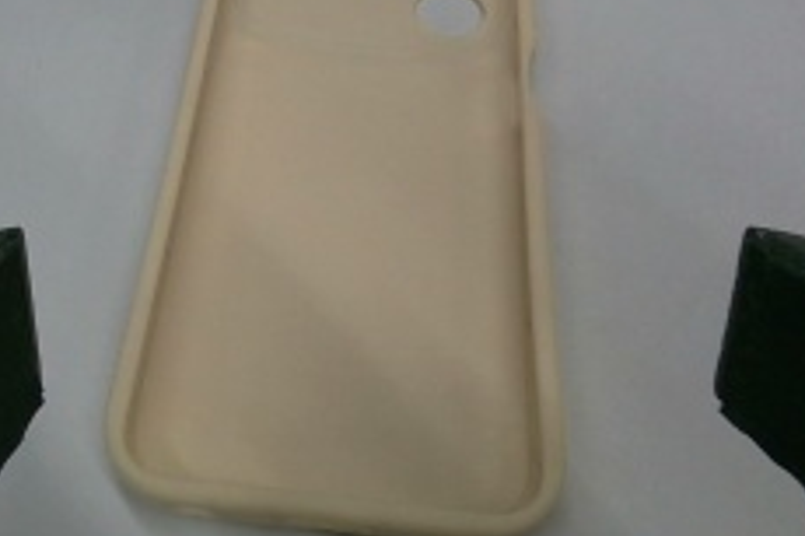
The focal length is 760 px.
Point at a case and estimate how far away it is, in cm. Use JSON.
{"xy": [358, 194], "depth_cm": 16.9}
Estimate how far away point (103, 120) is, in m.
0.181
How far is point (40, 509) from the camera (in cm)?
13.5
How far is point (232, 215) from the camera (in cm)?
16.6
